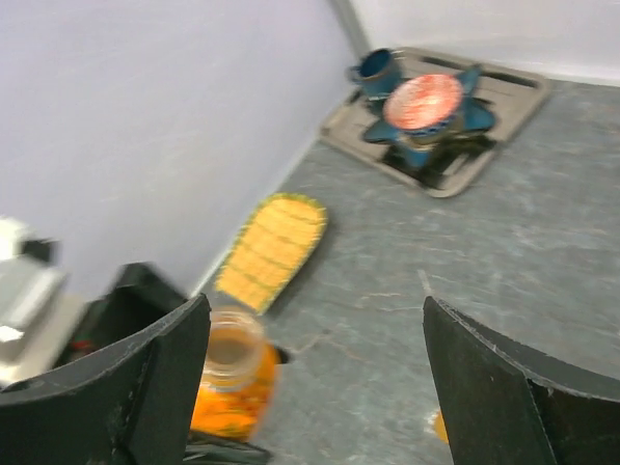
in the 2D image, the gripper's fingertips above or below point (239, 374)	above
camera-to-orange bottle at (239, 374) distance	20.2 cm
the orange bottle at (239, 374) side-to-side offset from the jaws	3.9 cm left
